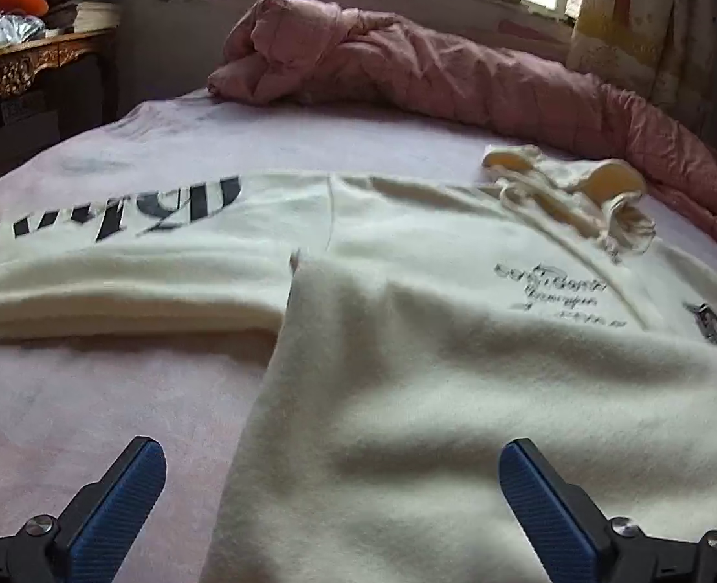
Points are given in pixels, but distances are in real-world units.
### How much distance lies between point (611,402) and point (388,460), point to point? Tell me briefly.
It's about 102 mm.

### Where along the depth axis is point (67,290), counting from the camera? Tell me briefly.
About 168 mm.

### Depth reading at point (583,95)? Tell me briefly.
About 746 mm.

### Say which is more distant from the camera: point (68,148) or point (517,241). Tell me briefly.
Point (68,148) is further.

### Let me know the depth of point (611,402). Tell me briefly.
Roughly 140 mm.

